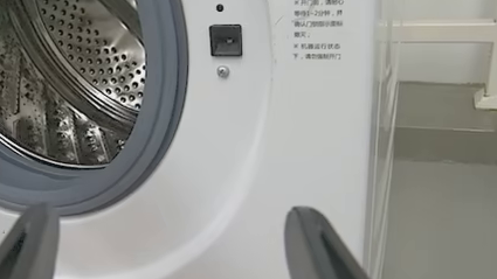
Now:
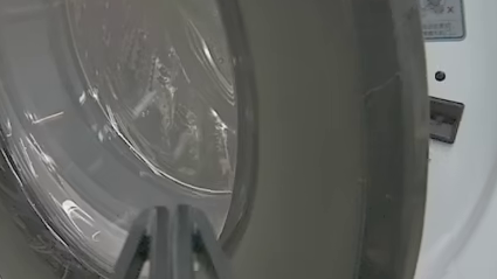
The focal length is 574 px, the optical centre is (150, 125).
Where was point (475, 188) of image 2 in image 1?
[263, 84]
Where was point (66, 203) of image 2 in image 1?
out of view
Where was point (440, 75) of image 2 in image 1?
[219, 6]
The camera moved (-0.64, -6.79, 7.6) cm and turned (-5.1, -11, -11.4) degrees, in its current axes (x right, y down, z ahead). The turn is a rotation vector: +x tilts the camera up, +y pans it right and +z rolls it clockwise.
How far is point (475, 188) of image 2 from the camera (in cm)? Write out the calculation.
Match in image 1: (263, 84)
Lens distortion: small
Corrected for the turn = (263, 84) rotated by (5.1, 11, 11.4) degrees = (396, 65)
Disparity in y = 65 - 188 = -123 px
Pixels from centre = 65 - 125 = -60 px
Depth = (focal length × move down - pixels from centre × move ahead) / disparity = (574 × (-6.79) - (-60) × 7.6) / (-123) = (-3897.46 - (-456)) / (-123) = -3441.46 / (-123) = 28.0 cm
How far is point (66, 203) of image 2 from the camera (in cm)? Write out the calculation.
Match in image 1: out of view, so can't triangulate
Estimated depth ≈ 47.9 cm
